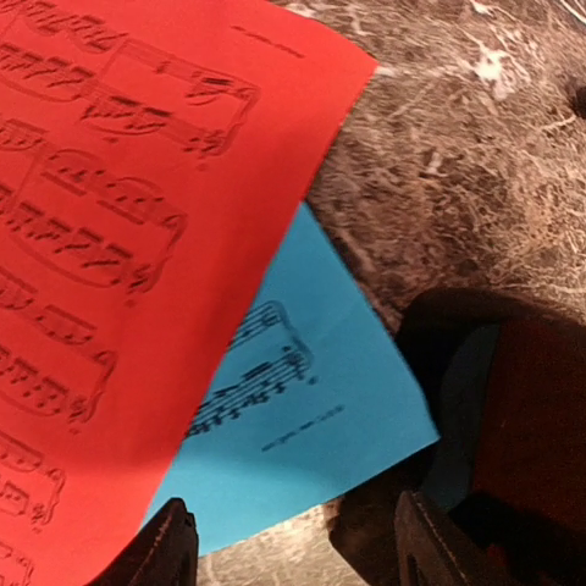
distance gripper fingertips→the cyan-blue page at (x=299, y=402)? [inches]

1.5in away.

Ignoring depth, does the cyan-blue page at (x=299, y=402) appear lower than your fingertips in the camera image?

No.

